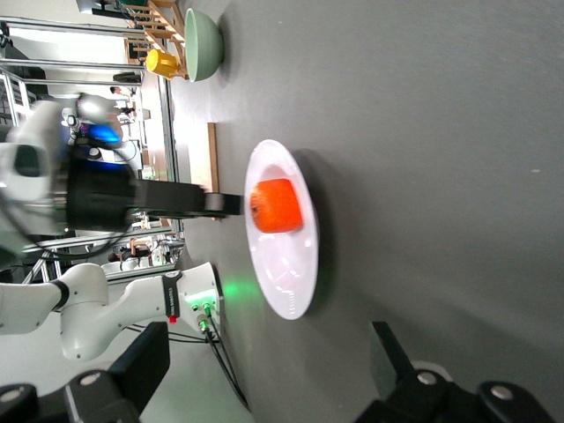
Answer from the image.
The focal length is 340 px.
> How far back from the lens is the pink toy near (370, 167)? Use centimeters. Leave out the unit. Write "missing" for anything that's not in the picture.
missing
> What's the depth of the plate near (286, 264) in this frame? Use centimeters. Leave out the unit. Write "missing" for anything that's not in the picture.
44.1
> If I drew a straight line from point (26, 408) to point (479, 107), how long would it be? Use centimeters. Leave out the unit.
24.0
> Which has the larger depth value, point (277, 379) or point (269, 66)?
point (277, 379)
